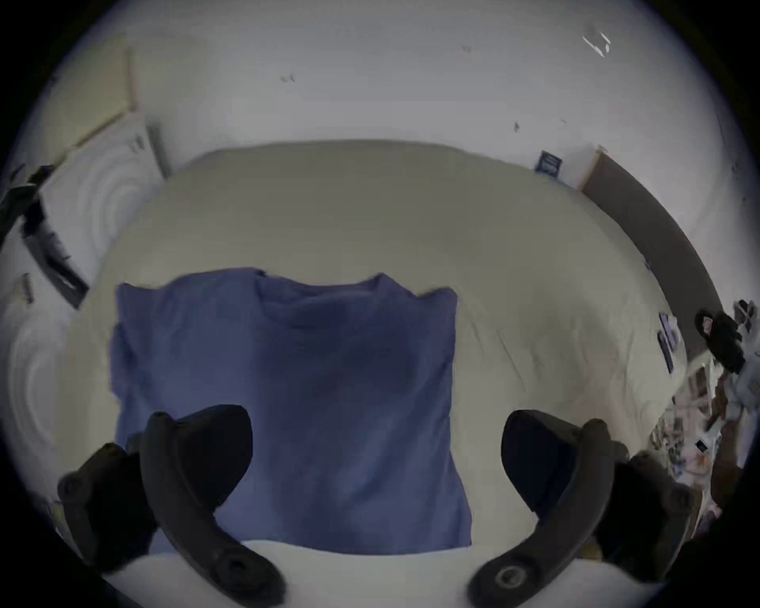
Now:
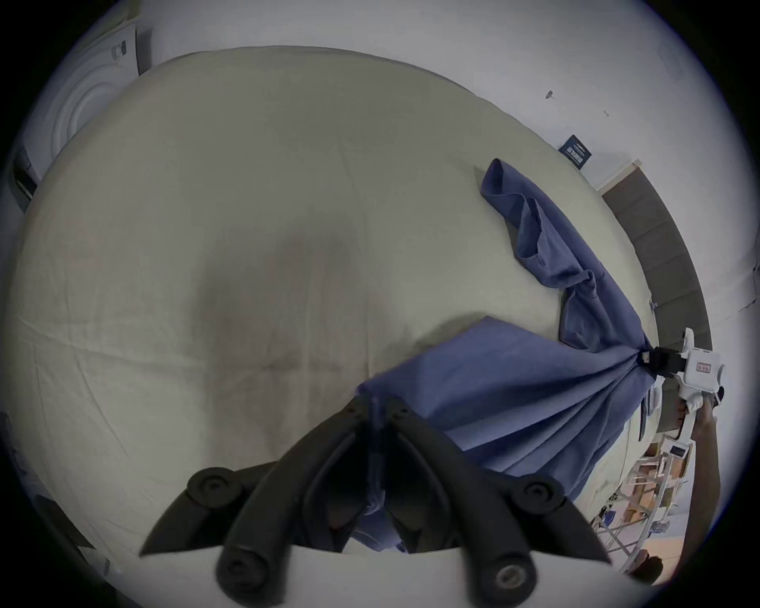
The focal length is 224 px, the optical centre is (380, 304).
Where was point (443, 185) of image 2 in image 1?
[507, 257]
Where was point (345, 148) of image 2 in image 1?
[454, 248]
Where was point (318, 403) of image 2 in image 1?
[511, 382]
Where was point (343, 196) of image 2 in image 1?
[474, 283]
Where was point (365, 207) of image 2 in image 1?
[487, 286]
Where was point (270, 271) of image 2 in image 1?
[469, 332]
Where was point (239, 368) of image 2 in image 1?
[478, 380]
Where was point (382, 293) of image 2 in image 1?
[513, 328]
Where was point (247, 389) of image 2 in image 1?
[484, 388]
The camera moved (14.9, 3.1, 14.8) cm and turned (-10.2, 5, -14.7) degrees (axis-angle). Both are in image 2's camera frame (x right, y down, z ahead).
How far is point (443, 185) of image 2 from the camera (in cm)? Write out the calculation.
In image 1: (507, 257)
Lens distortion: too large to triangulate
Estimated depth ≈ 20.0 cm
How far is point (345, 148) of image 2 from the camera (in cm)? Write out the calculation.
In image 1: (454, 248)
Lens distortion: too large to triangulate
Estimated depth ≈ 18.1 cm
